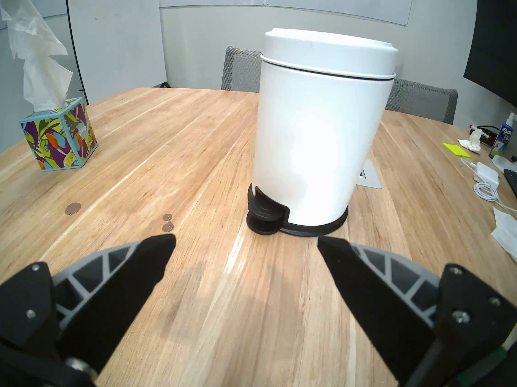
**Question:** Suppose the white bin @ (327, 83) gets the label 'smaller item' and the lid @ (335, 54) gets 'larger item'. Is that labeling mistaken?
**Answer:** Yes.

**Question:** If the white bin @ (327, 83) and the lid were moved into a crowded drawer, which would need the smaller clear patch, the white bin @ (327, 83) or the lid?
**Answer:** The lid.

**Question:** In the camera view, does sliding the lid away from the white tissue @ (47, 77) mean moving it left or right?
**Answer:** Right.

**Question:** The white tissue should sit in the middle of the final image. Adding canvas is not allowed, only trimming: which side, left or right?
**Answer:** Right.

